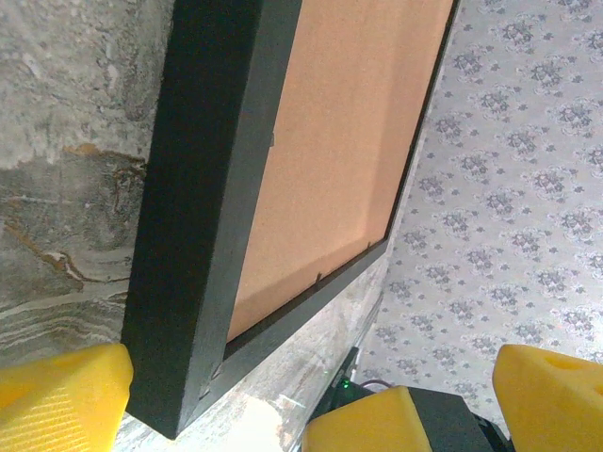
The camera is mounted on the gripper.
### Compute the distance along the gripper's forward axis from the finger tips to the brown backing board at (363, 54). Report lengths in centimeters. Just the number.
14.9

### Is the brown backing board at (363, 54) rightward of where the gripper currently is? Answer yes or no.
yes

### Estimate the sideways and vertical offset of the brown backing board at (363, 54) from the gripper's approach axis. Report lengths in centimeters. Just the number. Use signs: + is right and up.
[2.7, 7.0]

